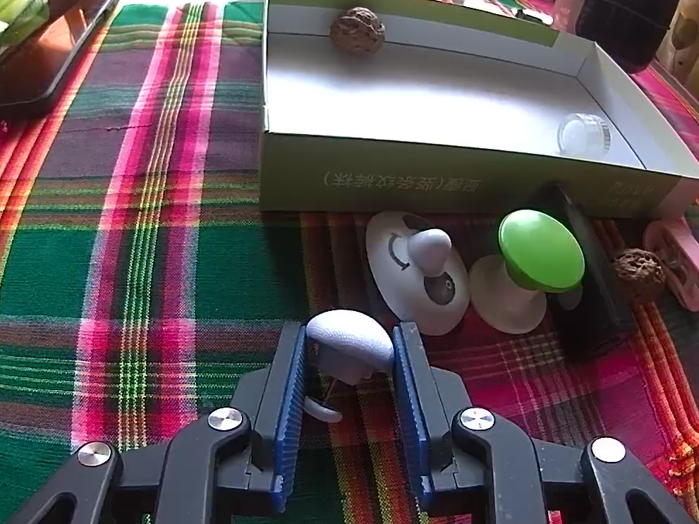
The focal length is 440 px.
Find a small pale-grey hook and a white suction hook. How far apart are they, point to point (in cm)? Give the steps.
Small pale-grey hook: at (350, 343), depth ≈ 10.7 cm
White suction hook: at (417, 272), depth ≈ 12.7 cm
Gap in the image plane ≈ 2.5 cm
Depth gap = 12.7 − 10.7 = 2.0 cm
Distance = √(gap in the image plane² + depth gap²) = √(2.5² + 2.0²) = 3.2 cm
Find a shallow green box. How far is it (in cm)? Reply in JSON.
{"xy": [463, 184], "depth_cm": 15.7}
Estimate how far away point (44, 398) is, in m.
0.099
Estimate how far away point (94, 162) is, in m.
0.158
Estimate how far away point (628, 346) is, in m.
0.147
